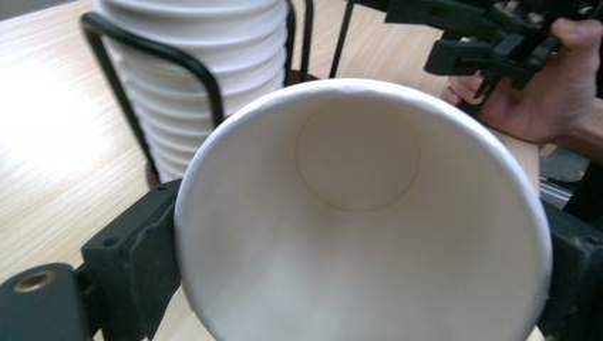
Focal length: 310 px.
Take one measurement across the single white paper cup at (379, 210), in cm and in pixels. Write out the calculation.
Physical span ≈ 7.5 cm
Edge pixels: (175, 210), (542, 210)
Span in the image = 542 − 175 = 367 px
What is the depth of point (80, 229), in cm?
20.0
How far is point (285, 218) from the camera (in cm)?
10.3
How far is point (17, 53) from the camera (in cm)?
32.7
